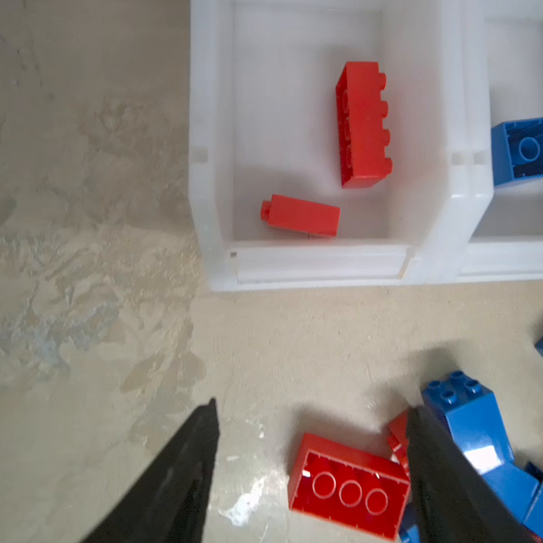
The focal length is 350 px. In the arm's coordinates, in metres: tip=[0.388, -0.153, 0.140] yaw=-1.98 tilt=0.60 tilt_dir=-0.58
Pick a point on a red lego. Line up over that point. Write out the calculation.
Red lego: pixel (350, 487)
Spot straight below the gripper: (289, 343)
Error right in the image ≈ 0.034 m
Error up in the image ≈ -0.071 m
Image right, in the arm's axes = (cos(yaw), sin(yaw)) = (cos(-1.98), sin(-1.98)) = (-0.398, -0.917)
Image up, in the arm's axes = (-sin(yaw), cos(yaw)) = (0.917, -0.398)
Move = error right × image right + error up × image up = 0.034 × (-0.398, -0.917) + (-0.071) × (0.917, -0.398) = (-0.079, -0.003) m
Goal = tip + move = (0.388, -0.153) + (-0.079, -0.003) = (0.309, -0.156) m
Length of the move = √((-0.079)² + (-0.003)²) = 0.079 m
Lined up already (within 0.02 m)? 0.079 ≥ 0.02, so no
